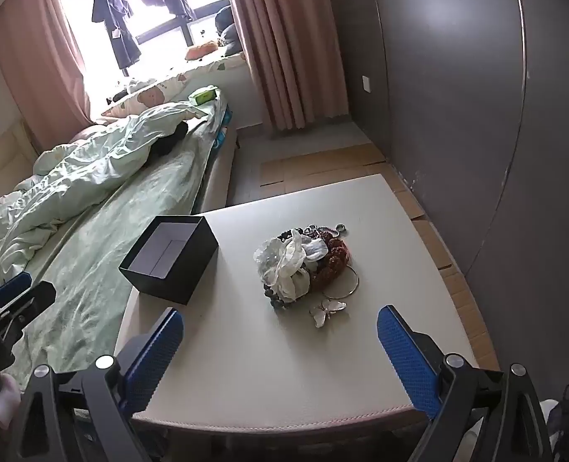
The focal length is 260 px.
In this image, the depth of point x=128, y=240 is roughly 476 mm.
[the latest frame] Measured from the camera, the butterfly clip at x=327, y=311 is 273 mm away.
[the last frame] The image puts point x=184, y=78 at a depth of 1487 mm.
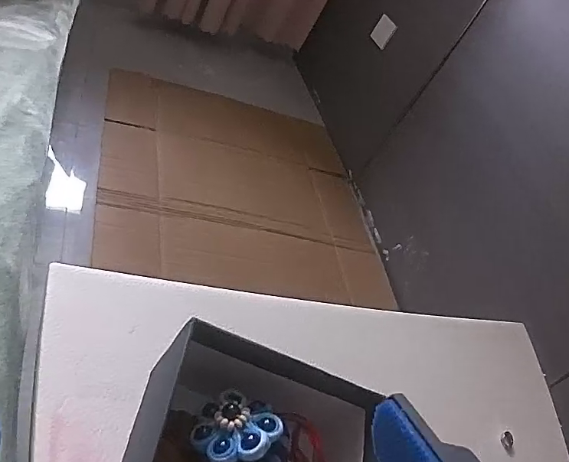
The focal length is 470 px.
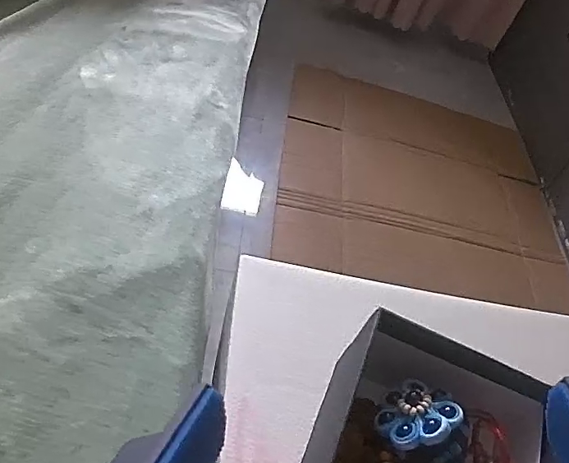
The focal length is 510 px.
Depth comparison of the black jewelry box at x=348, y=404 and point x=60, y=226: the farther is point x=60, y=226.
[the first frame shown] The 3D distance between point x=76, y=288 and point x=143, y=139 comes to 585 mm.
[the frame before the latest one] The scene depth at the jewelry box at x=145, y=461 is 152 mm.
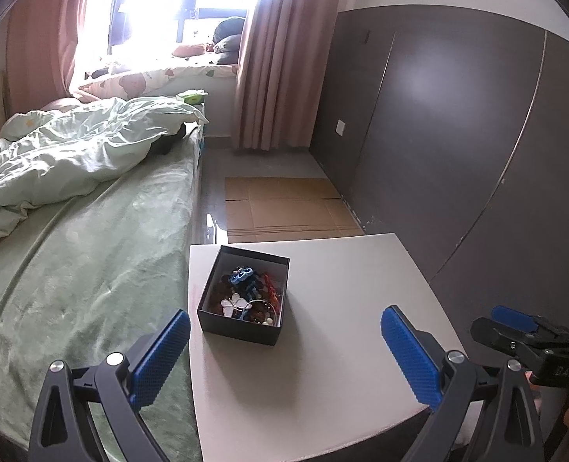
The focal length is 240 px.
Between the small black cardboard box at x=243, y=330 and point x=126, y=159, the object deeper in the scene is point x=126, y=159.
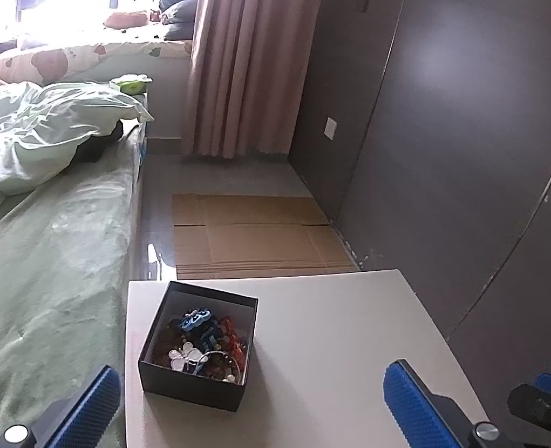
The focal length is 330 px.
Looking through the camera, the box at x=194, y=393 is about 293 mm away.
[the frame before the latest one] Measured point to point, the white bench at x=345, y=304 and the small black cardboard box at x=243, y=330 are 180 mm apart.
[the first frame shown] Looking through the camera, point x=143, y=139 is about 768 mm away.
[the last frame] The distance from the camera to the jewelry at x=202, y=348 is 332 mm.
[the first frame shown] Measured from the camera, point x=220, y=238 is 414 mm away.
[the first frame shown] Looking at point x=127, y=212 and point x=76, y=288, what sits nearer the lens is point x=76, y=288.
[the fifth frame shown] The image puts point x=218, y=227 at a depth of 1349 mm.
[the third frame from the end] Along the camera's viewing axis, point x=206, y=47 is 448 mm out.
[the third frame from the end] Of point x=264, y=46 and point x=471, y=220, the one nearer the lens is point x=471, y=220.
